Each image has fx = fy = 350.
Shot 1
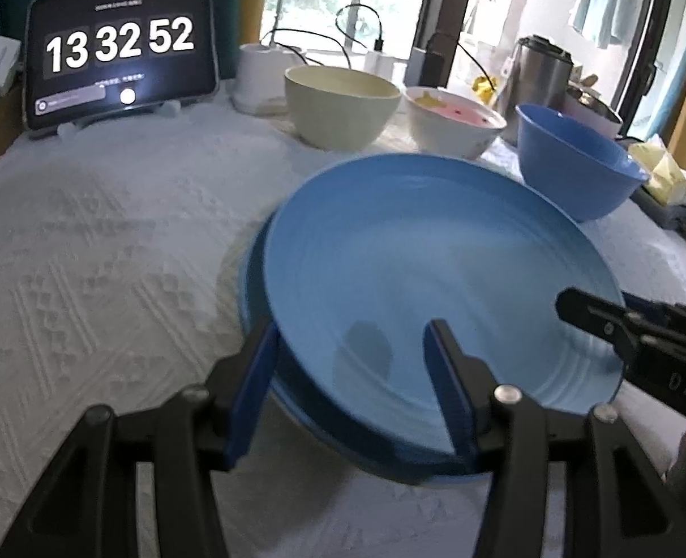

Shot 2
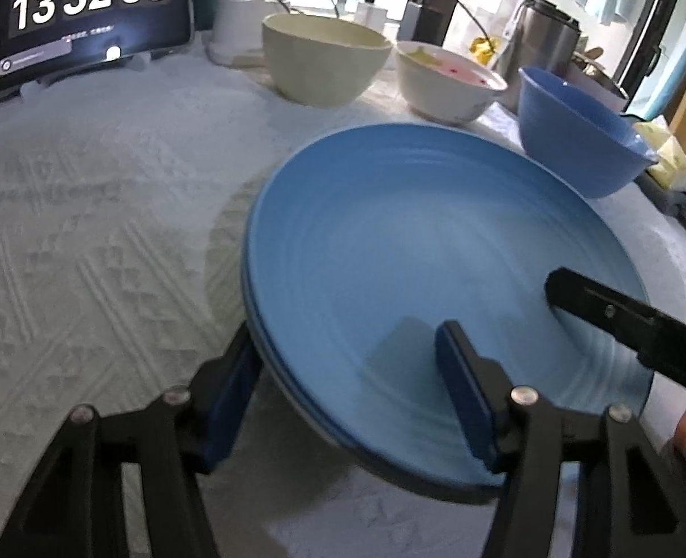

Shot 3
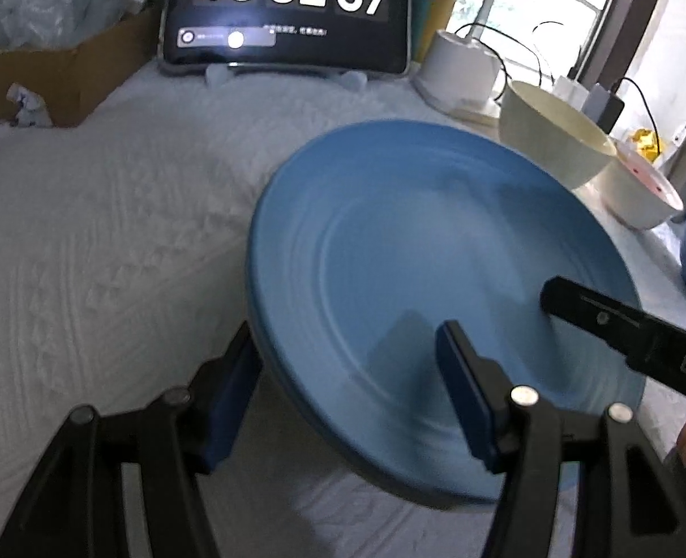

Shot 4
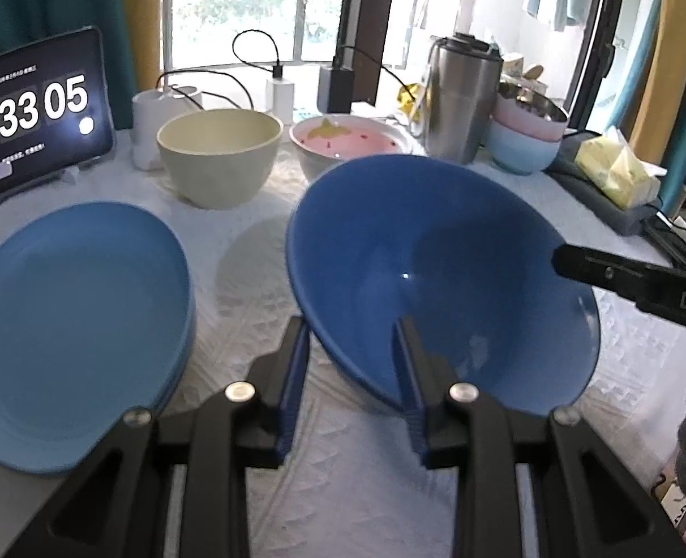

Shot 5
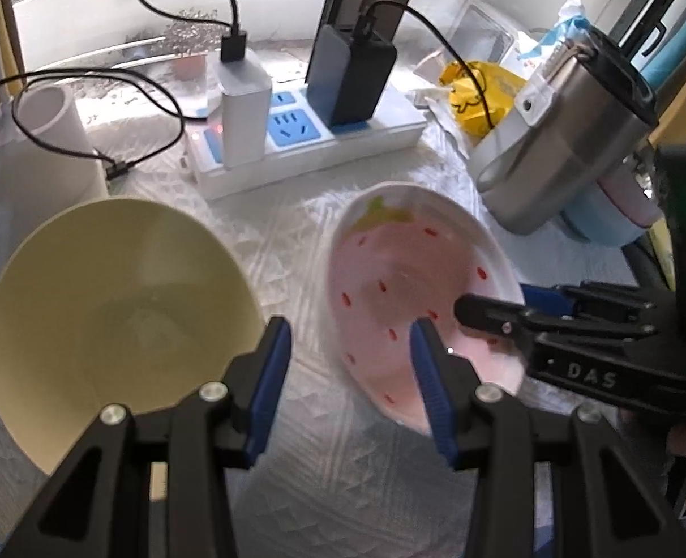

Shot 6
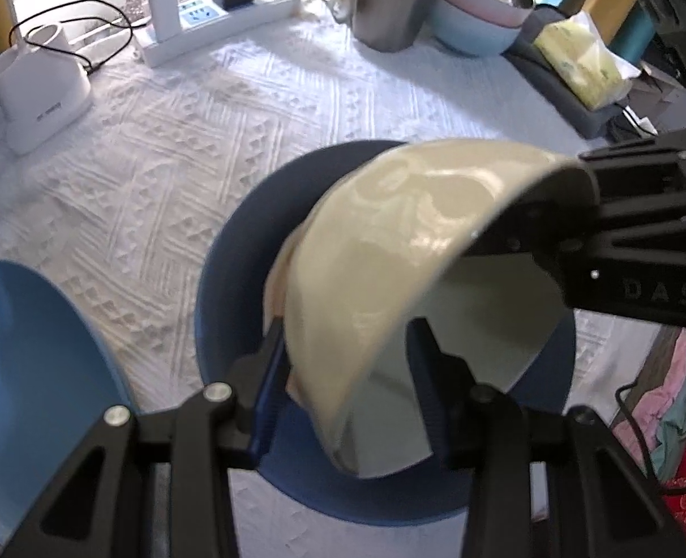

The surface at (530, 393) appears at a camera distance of fourteen centimetres.
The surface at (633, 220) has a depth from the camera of seven centimetres.
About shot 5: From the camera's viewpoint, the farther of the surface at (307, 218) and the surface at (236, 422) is the surface at (307, 218).
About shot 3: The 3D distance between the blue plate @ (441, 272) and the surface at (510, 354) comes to five centimetres.
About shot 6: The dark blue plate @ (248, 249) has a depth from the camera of thirteen centimetres.
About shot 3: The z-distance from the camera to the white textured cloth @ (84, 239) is fourteen centimetres.
